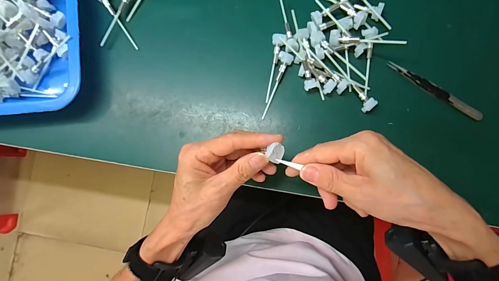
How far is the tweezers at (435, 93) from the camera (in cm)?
33.2
